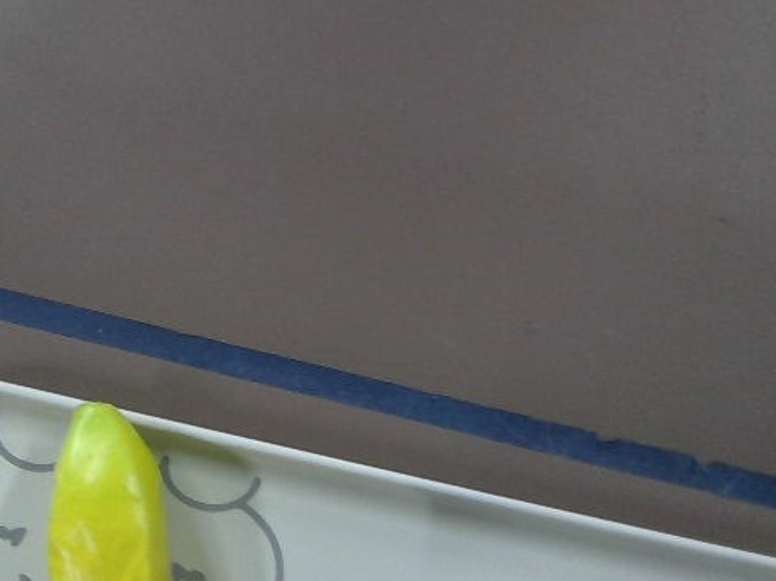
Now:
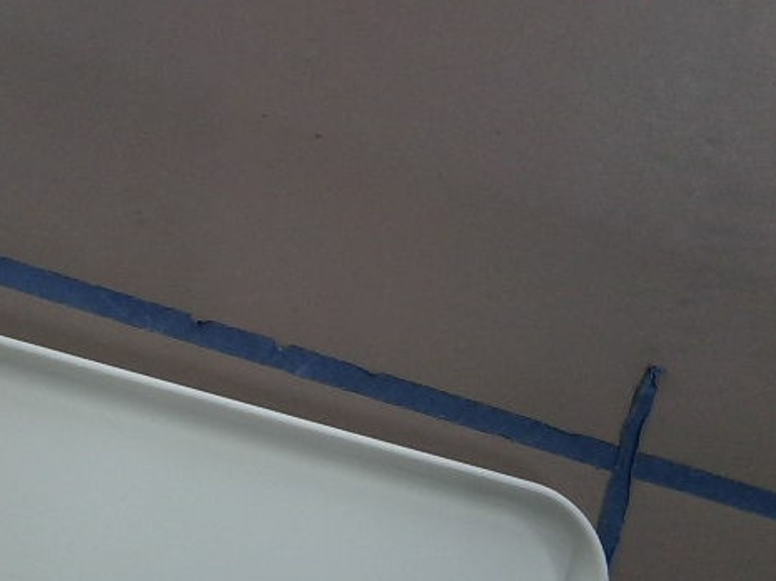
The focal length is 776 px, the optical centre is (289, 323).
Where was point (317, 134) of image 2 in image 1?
[715, 219]
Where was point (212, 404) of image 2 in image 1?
[643, 539]
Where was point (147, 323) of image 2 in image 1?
[549, 446]
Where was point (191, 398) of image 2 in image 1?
[618, 533]
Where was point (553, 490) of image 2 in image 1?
out of view
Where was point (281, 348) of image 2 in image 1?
[701, 466]
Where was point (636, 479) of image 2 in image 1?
out of view
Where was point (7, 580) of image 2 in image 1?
out of view
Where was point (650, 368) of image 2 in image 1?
out of view
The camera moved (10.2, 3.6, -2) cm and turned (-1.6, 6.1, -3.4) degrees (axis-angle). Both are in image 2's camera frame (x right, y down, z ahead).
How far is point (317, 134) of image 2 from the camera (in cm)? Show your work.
In image 1: (715, 219)
Lens distortion: small
With the camera's turn undone = (715, 219) rotated by (1.6, -6.1, 3.4) degrees = (620, 225)
Parallax in x = 620 - 317 = 303 px
Pixels from centre = 620 - 289 = 331 px
Depth = (focal length * move right - pixels from centre * move ahead) / parallax = (776 * 10.2 - 331 * (-2)) / 303 = (7915.2 - (-662)) / 303 = 8577.2 / 303 = 28.3 cm
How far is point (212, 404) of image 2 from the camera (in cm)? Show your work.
In image 1: (643, 539)
Lens distortion: small
With the camera's turn undone = (643, 539) rotated by (1.6, -6.1, 3.4) degrees = (533, 525)
Parallax in x = 533 - 212 = 321 px
Pixels from centre = 533 - 289 = 244 px
Depth = (focal length * move right - pixels from centre * move ahead) / parallax = (776 * 10.2 - 244 * (-2)) / 321 = (7915.2 - (-488)) / 321 = 8403.2 / 321 = 26.2 cm
